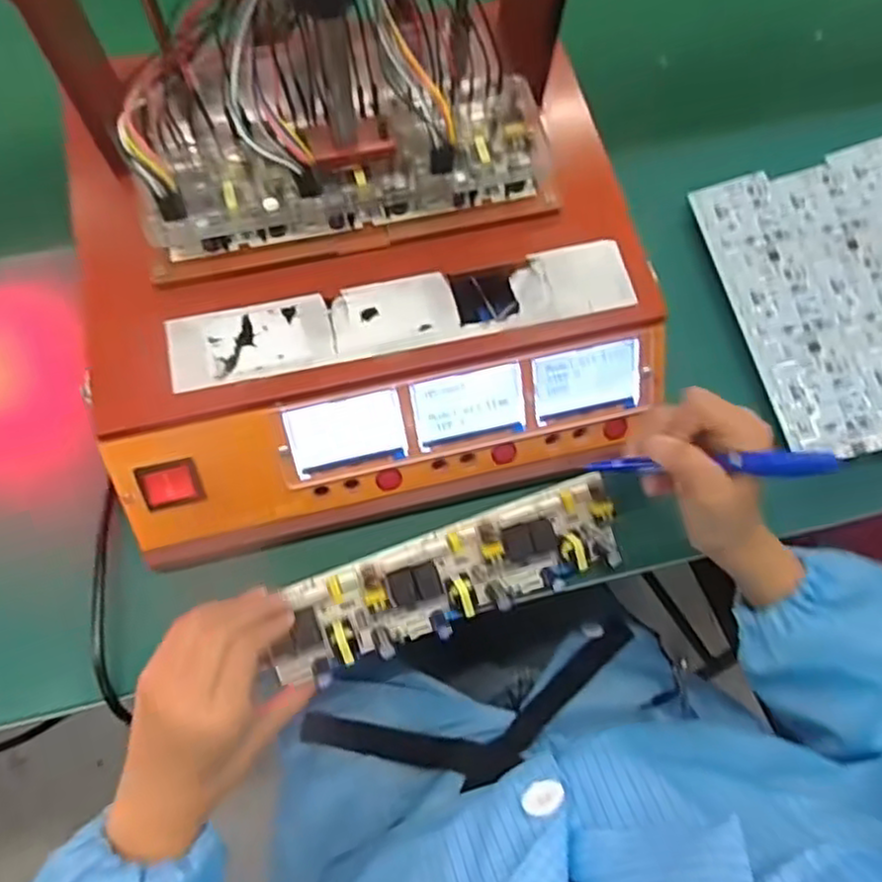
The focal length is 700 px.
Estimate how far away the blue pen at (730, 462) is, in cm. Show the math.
Edges: (589, 464), (839, 464)
Real size across the line of sight: about 13.9 cm
Size in pixels = 839 - 589 = 250 px
Distance from the camera = focal length * real size / size in pixels = 700 * 13.9 / 250 = 38.9 cm
